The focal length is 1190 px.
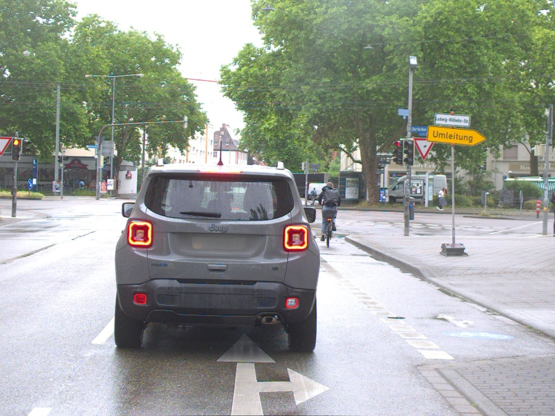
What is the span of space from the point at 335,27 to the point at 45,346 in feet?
228

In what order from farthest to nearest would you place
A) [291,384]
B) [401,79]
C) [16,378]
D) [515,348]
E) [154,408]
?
1. [401,79]
2. [515,348]
3. [291,384]
4. [16,378]
5. [154,408]

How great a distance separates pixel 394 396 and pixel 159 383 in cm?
197

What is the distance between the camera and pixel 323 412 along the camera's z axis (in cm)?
812

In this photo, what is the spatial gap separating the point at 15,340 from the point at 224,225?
2609mm

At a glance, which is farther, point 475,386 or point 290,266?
point 290,266

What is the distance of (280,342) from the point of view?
10758 millimetres

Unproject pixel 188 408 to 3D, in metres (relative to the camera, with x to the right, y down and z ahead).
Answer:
(-0.61, 1.35, 8.04)

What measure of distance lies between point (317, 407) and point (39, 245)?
64.7ft

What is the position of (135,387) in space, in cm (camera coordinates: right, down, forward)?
(-105, 132, 879)

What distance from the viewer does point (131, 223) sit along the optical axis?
10022 mm

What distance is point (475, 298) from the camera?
17048 millimetres

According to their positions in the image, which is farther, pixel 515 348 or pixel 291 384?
pixel 515 348

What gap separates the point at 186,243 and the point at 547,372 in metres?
3.18

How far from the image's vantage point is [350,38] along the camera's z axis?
7879 centimetres

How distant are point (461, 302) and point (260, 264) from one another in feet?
22.7

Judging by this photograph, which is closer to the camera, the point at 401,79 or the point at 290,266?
the point at 290,266

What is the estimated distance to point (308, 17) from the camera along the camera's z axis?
79509 mm

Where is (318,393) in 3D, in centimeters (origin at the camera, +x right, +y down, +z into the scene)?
(30, 136, 874)

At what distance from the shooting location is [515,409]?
8263 mm

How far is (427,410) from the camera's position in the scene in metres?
8.14

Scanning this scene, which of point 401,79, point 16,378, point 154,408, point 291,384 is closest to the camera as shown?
point 154,408

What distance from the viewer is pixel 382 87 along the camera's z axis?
7900cm
